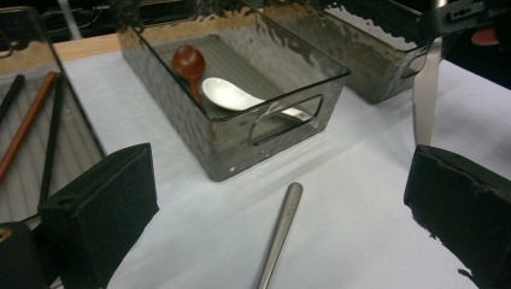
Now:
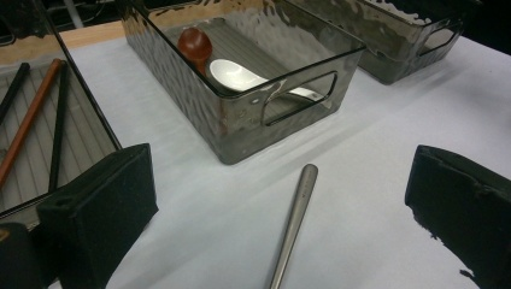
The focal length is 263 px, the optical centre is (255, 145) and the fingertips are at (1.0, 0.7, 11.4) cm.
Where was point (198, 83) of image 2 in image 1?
[189, 104]
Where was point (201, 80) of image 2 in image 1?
[192, 101]
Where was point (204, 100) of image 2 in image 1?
[194, 120]
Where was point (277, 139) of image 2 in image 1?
[265, 157]
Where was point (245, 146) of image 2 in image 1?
[233, 164]
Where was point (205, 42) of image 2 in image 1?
[199, 60]
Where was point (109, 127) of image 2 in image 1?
[100, 142]
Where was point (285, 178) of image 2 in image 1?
[271, 195]
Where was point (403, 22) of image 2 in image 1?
[387, 47]
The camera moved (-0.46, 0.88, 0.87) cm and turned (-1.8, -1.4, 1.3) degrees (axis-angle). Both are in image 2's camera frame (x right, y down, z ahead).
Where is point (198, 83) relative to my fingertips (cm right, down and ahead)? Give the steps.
In image 1: (189, 104)
Lens distortion: small
Corrected for the turn = (189, 104) rotated by (1.8, 1.4, -1.3) degrees = (194, 97)
Parallax in y = 97 - 83 = 14 px
Pixels from centre = 97 - 145 = -48 px
Depth = (focal length * move down - pixels from centre * move ahead) / parallax = (263 * 0.88 - (-48) * 0.87) / 14 = (231.44 - (-41.76)) / 14 = 273.2 / 14 = 19.5 cm
Right of the camera = (x - centre x) * depth / focal length = (198 - 255) * 19.5 / 263 = -4.2 cm
Down from the camera = (y - centre y) * depth / focal length = (83 - 145) * 19.5 / 263 = -4.6 cm
From the fingertips = (right, down, depth) - fingertips = (-4.2, -4.6, 19.5) - (1.0, 0.7, 11.4) = (-5.2, -5.3, 8.1) cm
Between the fingers? no
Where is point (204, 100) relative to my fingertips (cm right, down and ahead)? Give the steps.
In image 1: (194, 120)
Lens distortion: small
Corrected for the turn = (194, 120) rotated by (1.8, 1.4, -1.3) degrees = (200, 113)
Parallax in y = 113 - 100 = 13 px
Pixels from centre = 113 - 145 = -32 px
Depth = (focal length * move down - pixels from centre * move ahead) / parallax = (263 * 0.88 - (-32) * 0.87) / 13 = (231.44 - (-27.84)) / 13 = 259.28 / 13 = 19.9 cm
Right of the camera = (x - centre x) * depth / focal length = (204 - 255) * 19.9 / 263 = -3.9 cm
Down from the camera = (y - centre y) * depth / focal length = (100 - 145) * 19.9 / 263 = -3.4 cm
From the fingertips = (right, down, depth) - fingertips = (-3.9, -3.4, 19.9) - (1.0, 0.7, 11.4) = (-4.9, -4.1, 8.5) cm
Between the fingers? no
